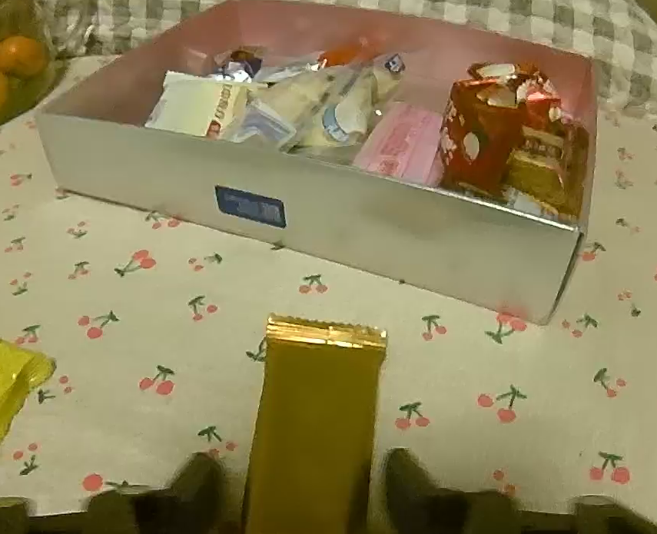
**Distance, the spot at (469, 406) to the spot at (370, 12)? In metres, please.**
The distance separating the spot at (469, 406) and the spot at (370, 12) is roughly 0.280 metres.

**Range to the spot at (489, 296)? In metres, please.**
The spot at (489, 296) is at a depth of 0.211 metres.

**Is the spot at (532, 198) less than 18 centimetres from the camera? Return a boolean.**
false

